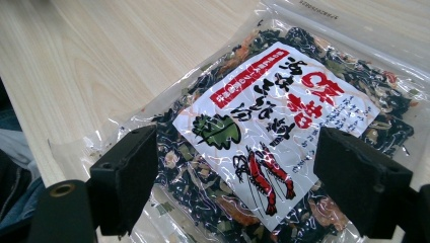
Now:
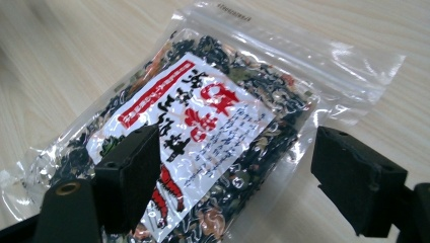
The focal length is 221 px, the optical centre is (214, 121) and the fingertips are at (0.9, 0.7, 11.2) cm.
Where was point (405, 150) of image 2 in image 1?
out of view
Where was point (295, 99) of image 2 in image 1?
[399, 96]
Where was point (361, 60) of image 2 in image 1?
out of view
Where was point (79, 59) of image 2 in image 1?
[151, 37]
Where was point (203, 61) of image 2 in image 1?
[297, 50]
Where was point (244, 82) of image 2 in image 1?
[344, 75]
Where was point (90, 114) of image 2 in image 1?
[177, 91]
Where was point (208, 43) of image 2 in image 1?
[298, 34]
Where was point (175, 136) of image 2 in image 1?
[279, 120]
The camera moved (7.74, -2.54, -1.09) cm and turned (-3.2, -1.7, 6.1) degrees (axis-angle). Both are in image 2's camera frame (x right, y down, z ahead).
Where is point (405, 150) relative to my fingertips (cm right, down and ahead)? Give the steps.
Match in image 1: out of view, so can't triangulate
Depth by eye ≈ 14.8 cm
Right of the camera = (x − centre x) × depth / focal length = (405 − 214) × 14.8 / 221 = 12.8 cm
Down from the camera = (y − centre y) × depth / focal length = (150 − 121) × 14.8 / 221 = 1.9 cm
Offset = (right, down, depth) − fingertips = (12.8, 1.9, 14.8) − (0.9, 0.7, 11.2) = (11.9, 1.2, 3.6) cm
Between the fingers? no
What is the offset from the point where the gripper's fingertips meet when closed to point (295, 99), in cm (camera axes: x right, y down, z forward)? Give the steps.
Match in image 1: (399, 96)
Lens distortion: small
With the camera's turn undone = (399, 96) rotated by (3.2, 1.7, -6.1) degrees = (408, 62)
Parallax in x = 408 − 295 = 113 px
Pixels from centre = 408 − 214 = 194 px
Depth = (focal length × move right − pixels from centre × move ahead) / parallax = (221 × 7.74 − 194 × (-1.09)) / 113 = (1710.54 − (-211.46)) / 113 = 1922 / 113 = 17.0 cm
Right of the camera = (x − centre x) × depth / focal length = (295 − 214) × 17.0 / 221 = 6.2 cm
Down from the camera = (y − centre y) × depth / focal length = (99 − 121) × 17.0 / 221 = -1.7 cm
Offset = (right, down, depth) − fingertips = (6.2, -1.7, 17.0) − (0.9, 0.7, 11.2) = (5.3, -2.4, 5.8) cm
Between the fingers? no
